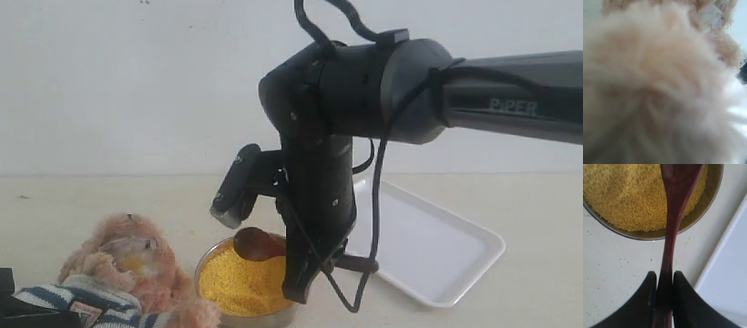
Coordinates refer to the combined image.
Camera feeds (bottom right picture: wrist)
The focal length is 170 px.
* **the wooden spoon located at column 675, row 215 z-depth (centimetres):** 10.7
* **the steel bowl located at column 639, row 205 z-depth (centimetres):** 17.0
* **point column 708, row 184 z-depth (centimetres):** 17.8
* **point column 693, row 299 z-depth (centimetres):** 8.3
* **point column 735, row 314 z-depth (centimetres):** 33.8
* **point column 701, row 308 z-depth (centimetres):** 7.5
